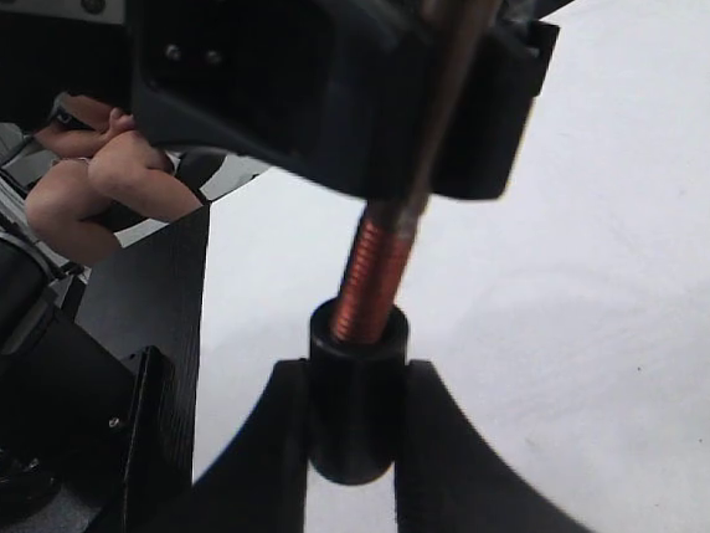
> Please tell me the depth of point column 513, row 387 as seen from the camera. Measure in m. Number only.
0.329
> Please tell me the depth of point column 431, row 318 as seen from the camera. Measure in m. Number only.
0.391
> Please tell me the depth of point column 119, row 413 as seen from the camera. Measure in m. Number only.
0.452
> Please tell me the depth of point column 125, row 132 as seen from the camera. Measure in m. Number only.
1.628
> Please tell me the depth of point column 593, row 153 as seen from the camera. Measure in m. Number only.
0.426
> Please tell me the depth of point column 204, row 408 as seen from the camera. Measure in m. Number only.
0.438
